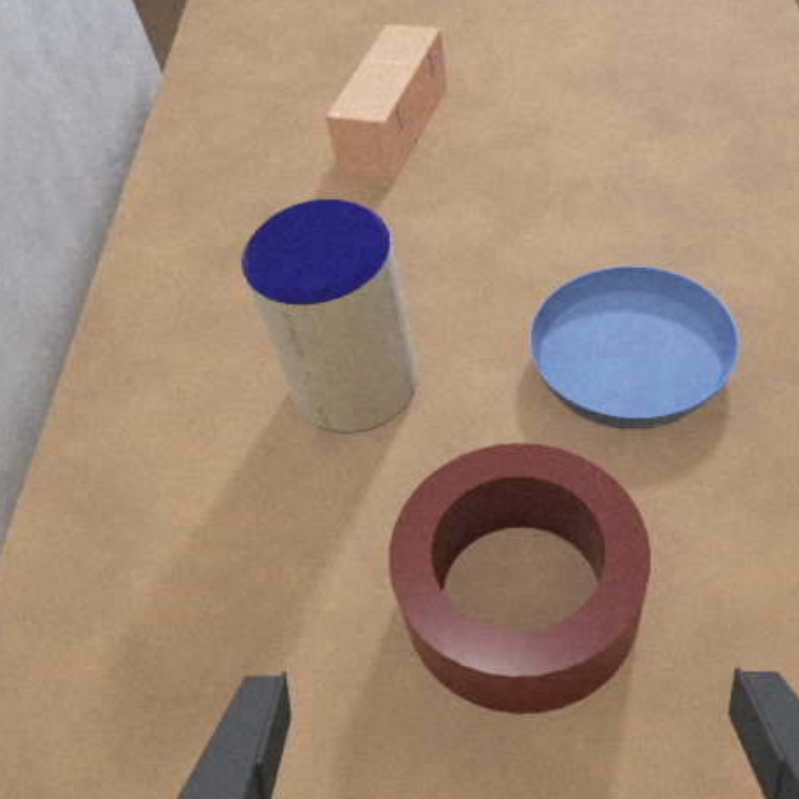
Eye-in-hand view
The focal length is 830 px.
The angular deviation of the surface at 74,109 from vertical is 0°.
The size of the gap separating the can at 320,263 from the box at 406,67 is 153 mm.
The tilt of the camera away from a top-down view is 40°.
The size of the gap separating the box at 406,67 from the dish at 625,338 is 176 mm.
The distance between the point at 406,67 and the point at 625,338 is 272 mm.
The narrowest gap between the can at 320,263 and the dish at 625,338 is 66 mm.
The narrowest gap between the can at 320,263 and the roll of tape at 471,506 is 71 mm.
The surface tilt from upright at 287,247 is 90°.
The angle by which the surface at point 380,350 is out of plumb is 0°.
